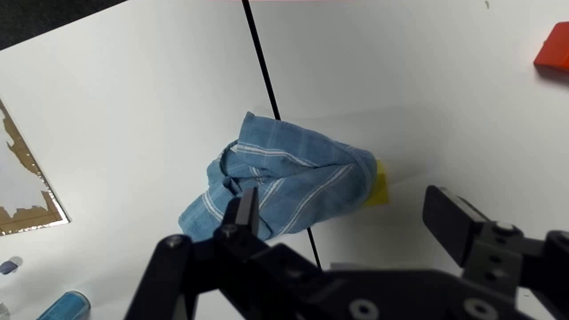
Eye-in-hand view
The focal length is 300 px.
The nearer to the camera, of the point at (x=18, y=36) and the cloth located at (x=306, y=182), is the cloth located at (x=306, y=182).
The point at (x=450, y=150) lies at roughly 44.4 cm from the camera.
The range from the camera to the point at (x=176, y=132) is 50.6 cm.
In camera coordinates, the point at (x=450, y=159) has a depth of 44.9 cm.
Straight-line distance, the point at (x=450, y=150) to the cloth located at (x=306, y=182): 21.5 cm.
